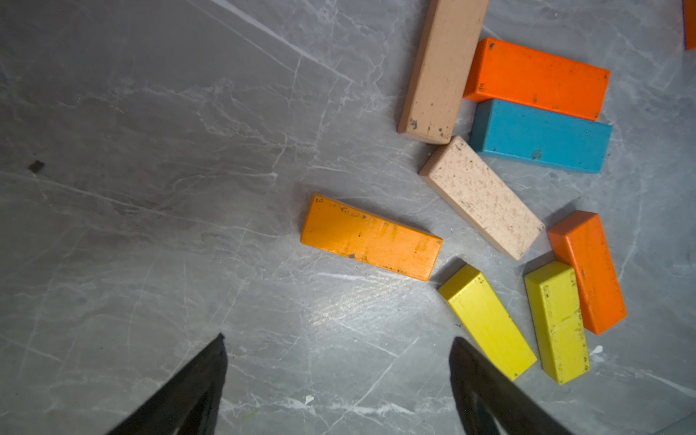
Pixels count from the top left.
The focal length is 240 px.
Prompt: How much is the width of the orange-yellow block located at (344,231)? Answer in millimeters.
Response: The orange-yellow block located at (344,231): about 27 mm.

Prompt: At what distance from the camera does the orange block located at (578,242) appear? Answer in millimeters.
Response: Around 168 mm.

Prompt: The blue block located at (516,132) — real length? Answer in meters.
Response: It measures roughly 0.090 m.

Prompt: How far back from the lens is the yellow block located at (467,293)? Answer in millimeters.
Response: 163 mm.

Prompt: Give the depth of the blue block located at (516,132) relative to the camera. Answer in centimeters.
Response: 14.8 cm.

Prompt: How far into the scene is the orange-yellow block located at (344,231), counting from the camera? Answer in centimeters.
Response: Around 14.4 cm.

